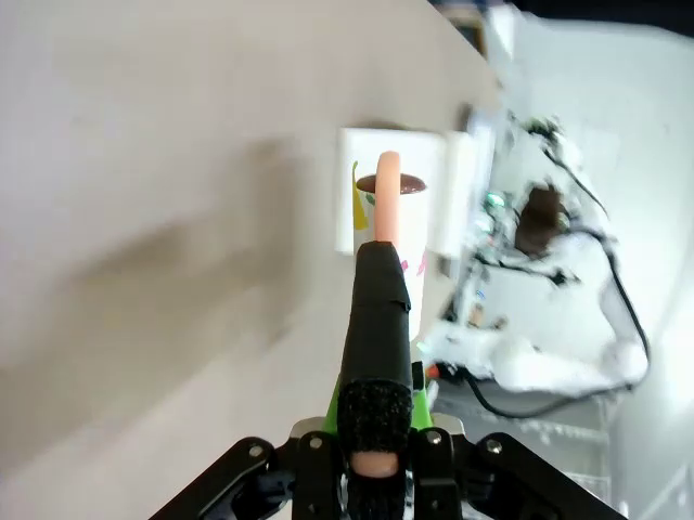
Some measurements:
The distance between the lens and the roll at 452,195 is 12.5 inches.
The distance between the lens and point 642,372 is 31.8 inches.
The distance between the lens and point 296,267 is 11.0 inches.
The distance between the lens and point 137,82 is 5.1 inches.
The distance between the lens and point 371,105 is 12.7 inches.
